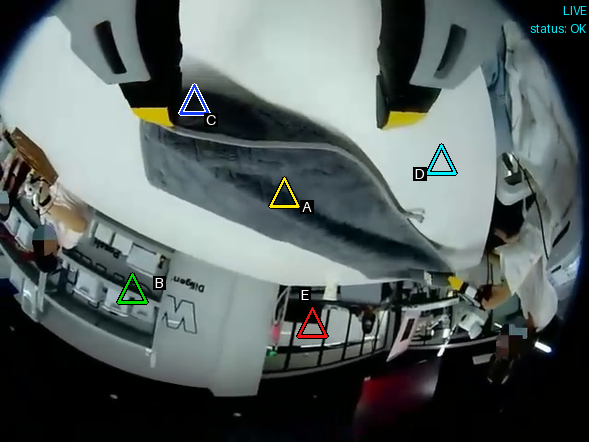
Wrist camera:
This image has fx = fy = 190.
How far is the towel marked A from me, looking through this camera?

~0.267 m.

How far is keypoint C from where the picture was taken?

~0.148 m.

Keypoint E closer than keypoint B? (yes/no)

No.

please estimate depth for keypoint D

~0.160 m.

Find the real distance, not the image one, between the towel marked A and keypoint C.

~0.167 m.

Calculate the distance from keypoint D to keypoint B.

~2.924 m.

